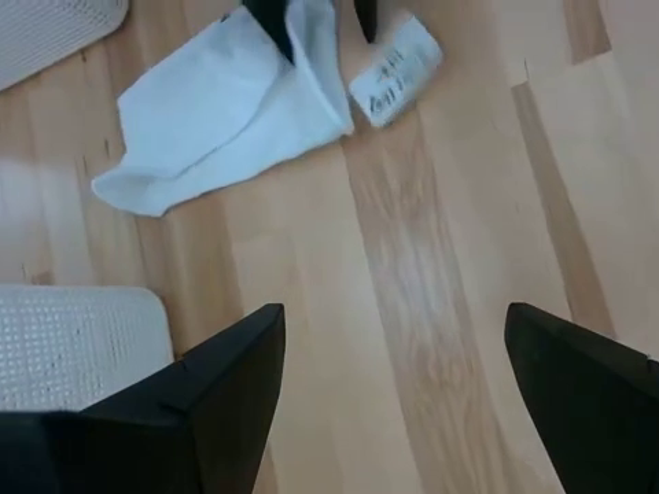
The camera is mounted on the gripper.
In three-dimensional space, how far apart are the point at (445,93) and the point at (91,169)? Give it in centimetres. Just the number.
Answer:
26.4
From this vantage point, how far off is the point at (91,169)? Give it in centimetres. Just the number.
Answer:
33.9
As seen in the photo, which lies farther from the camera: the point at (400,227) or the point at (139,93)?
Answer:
point at (139,93)
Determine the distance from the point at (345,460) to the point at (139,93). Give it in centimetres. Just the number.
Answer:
26.9
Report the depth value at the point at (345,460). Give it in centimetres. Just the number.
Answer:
24.2
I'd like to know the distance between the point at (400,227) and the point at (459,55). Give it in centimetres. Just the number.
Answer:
8.9
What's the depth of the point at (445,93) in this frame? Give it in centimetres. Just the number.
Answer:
21.9
